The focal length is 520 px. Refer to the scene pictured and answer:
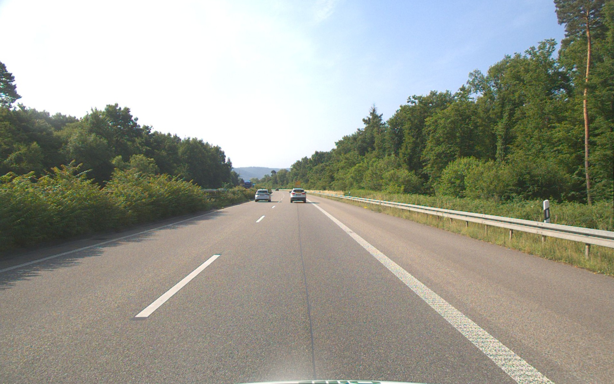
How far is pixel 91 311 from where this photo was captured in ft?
21.1

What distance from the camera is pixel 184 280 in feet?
28.5

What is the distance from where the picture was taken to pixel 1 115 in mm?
79081

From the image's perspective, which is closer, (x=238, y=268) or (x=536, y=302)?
(x=536, y=302)

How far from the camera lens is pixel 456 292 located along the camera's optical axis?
788 centimetres

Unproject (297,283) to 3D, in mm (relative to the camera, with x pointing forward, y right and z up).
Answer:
(8520, -233, -1489)

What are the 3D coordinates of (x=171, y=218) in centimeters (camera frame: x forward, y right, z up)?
(2583, -704, -140)

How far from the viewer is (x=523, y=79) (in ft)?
179

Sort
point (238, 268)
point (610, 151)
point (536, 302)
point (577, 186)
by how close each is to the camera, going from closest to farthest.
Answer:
point (536, 302), point (238, 268), point (610, 151), point (577, 186)

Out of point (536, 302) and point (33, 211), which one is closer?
point (536, 302)

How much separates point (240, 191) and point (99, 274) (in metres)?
54.4

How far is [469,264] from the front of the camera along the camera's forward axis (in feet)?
35.7

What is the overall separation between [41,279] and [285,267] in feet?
14.2

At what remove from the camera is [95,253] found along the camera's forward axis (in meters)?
12.2

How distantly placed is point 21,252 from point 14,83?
78.1 metres

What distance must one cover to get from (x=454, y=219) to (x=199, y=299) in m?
16.0

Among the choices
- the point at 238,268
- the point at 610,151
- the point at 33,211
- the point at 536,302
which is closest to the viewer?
the point at 536,302

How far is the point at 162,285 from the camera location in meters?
8.12

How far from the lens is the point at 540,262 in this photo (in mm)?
11182

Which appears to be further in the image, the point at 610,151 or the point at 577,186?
the point at 577,186

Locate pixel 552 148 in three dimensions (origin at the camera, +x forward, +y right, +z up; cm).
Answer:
(4897, 2282, 365)

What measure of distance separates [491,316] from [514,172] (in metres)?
36.7

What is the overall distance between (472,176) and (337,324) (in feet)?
130
